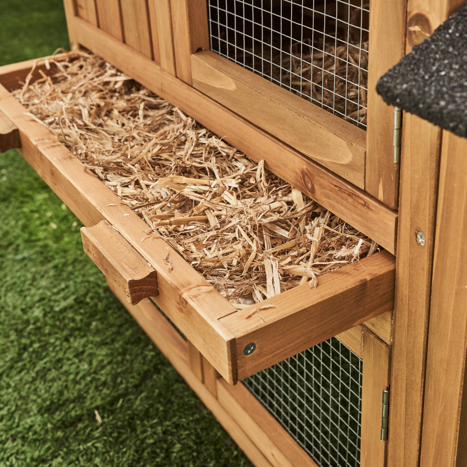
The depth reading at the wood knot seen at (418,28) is 0.922 meters.
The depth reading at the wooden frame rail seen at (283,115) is 1.133 meters.
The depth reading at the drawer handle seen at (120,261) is 1.059 meters.
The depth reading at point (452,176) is 0.934 meters.
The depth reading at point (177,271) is 1.037 meters.
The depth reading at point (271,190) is 1.178 meters.
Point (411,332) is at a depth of 1.046 meters.
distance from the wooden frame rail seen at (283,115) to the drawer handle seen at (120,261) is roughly 0.263 meters
